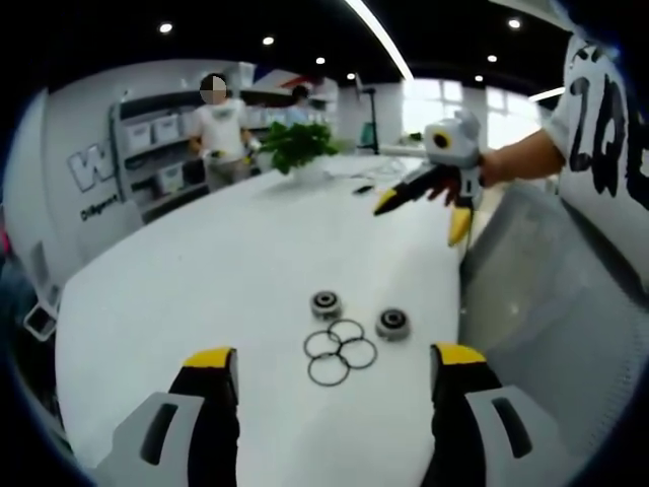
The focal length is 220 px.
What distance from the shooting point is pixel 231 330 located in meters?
0.26

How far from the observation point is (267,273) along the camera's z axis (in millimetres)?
368

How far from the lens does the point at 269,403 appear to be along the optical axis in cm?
17.0

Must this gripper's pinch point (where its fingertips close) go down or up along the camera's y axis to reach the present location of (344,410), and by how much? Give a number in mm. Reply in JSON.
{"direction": "down", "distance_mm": 94}

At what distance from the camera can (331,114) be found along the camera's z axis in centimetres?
373.9

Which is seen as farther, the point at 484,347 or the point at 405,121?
the point at 405,121

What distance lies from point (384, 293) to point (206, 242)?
46.0cm

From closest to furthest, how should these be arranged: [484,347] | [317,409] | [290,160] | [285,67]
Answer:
[317,409], [484,347], [290,160], [285,67]

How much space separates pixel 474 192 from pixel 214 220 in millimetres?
715

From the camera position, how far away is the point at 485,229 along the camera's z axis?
307 mm

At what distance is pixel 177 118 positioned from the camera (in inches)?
56.14

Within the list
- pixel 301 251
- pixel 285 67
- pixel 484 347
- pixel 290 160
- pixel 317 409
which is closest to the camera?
pixel 317 409

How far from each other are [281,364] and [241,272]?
21.4 centimetres

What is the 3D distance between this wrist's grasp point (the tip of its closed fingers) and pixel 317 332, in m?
0.14

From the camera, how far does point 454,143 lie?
8.85 inches

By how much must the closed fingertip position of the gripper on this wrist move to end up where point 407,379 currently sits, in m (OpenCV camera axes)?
(0.075, 0.076, 0.068)

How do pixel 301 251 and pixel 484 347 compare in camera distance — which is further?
pixel 301 251

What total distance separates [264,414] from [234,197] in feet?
3.02

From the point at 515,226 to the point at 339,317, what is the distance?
0.989ft

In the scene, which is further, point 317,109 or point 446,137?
point 317,109

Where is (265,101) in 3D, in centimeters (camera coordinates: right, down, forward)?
(-97.6, -219.1, 257.3)

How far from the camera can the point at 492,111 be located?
2853 mm

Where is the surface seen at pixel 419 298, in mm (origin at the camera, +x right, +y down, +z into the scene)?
(127, 71, 286)

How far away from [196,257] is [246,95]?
2773 mm

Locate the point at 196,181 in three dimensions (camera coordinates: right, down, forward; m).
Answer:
(-1.501, -0.757, 1.990)

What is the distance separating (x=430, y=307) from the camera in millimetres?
267

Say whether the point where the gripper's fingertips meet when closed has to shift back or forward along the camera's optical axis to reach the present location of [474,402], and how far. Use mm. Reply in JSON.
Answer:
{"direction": "back", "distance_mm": 69}
